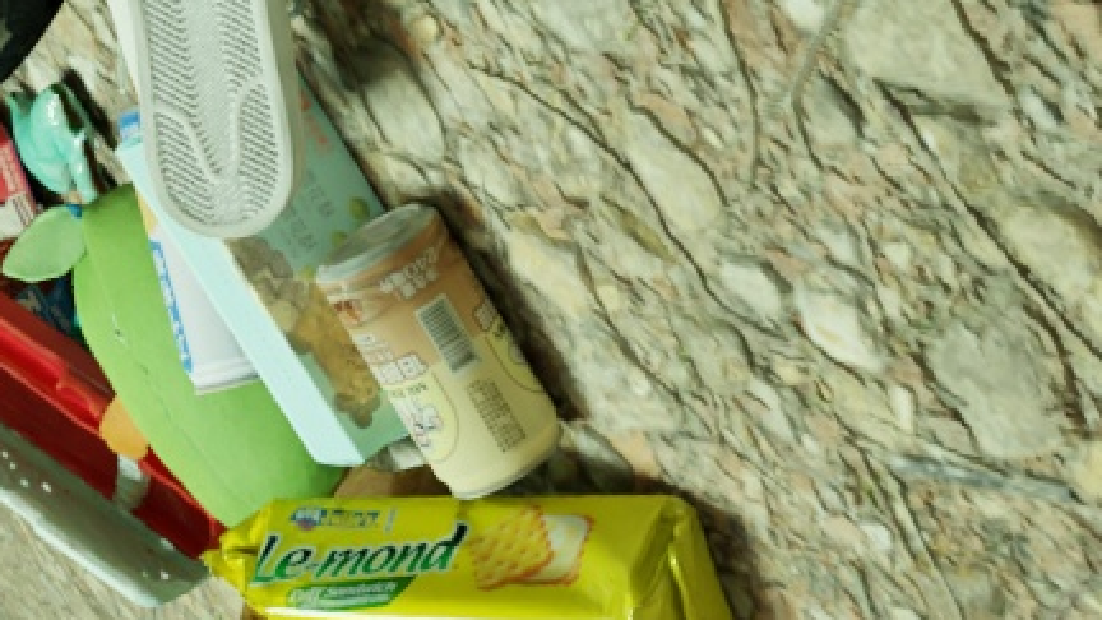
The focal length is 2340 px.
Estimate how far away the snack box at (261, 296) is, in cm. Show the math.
Edges: (154, 197), (353, 466)
Physical size ≈ 14.6 cm
Apparent size = √((353 − 154)² + (466 − 197)²) = 335 px
Depth = focal length × physical size ÷ apparent size = 2340 × 14.6 ÷ 335 = 102.0 cm
